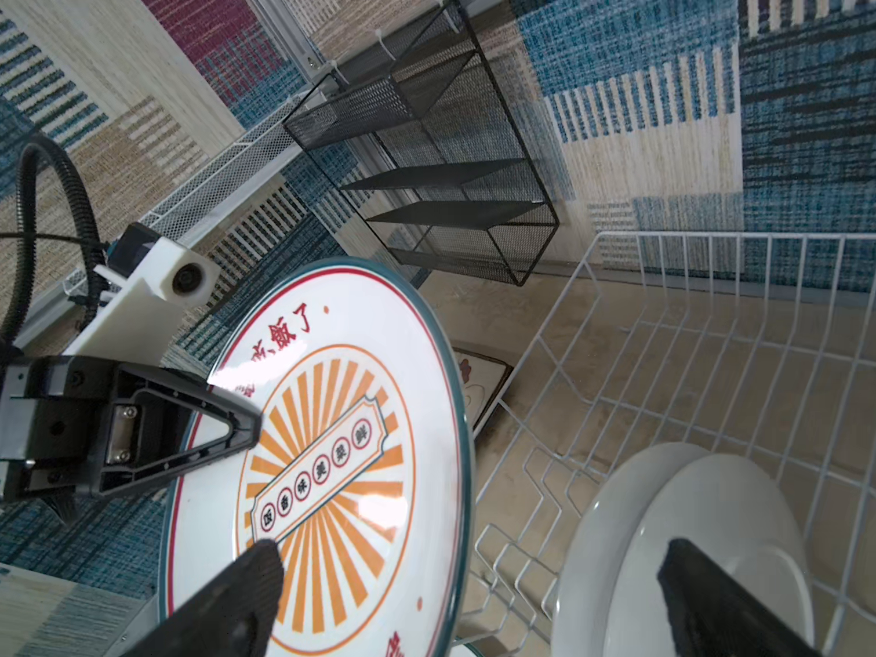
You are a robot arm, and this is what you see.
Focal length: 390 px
Q1. If the gripper were to line up with the plate near <353, 479>, would it shift left or right?
A) right B) left
A1. B

Q2. How much further along its pointing direction must the tool tip go to reach the level of the plate near <353, 479>?
A) 2.5 inches B) 5.5 inches
A2. A

